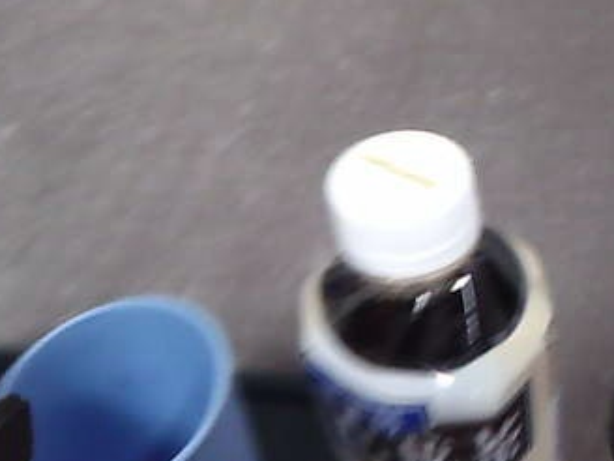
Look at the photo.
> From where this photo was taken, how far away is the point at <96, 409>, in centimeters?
32.0 centimeters
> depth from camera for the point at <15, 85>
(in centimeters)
64.6 centimeters
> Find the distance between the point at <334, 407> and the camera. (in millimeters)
203 millimeters
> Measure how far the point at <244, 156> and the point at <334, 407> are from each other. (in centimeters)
34.1 centimeters
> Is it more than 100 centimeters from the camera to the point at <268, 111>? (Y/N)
N
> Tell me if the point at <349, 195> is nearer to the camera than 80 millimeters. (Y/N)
N
